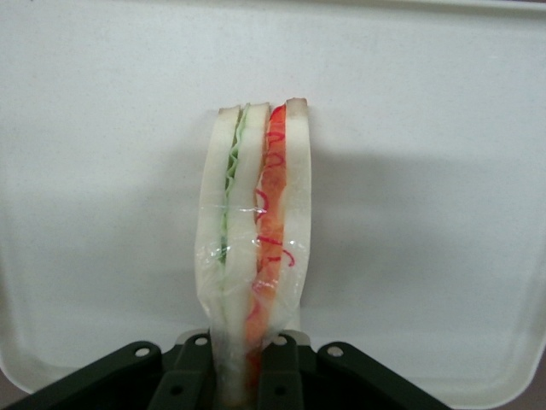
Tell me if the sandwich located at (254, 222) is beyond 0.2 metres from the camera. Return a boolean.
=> false
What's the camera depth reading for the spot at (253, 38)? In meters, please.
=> 0.176 metres
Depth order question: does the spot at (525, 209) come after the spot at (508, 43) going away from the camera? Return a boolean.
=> true
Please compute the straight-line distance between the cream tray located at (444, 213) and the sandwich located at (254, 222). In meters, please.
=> 0.138 metres
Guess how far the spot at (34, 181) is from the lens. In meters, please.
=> 0.198 metres
